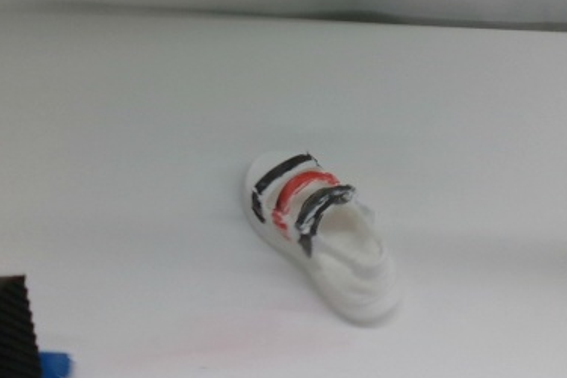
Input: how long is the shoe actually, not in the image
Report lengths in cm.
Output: 13.2
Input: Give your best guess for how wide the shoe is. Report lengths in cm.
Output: 5.4
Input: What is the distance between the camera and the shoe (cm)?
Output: 41.0
